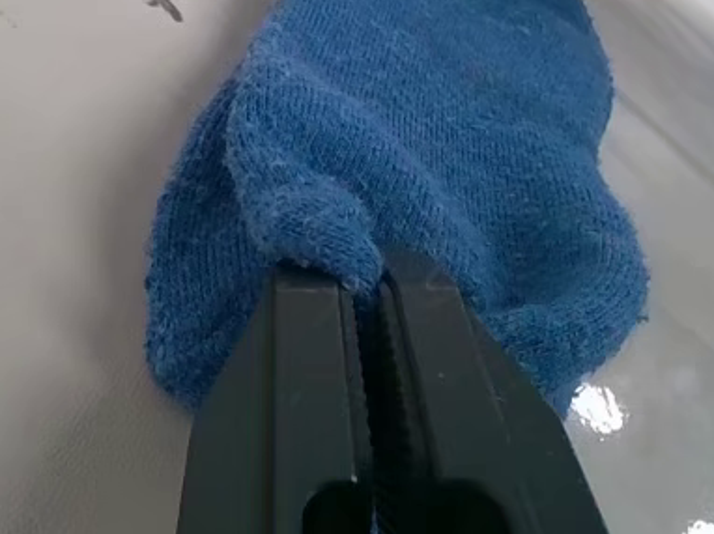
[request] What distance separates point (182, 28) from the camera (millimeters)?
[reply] about 145mm
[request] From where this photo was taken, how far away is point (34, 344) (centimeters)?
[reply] about 9.6cm
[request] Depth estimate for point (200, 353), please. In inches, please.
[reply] about 4.0in
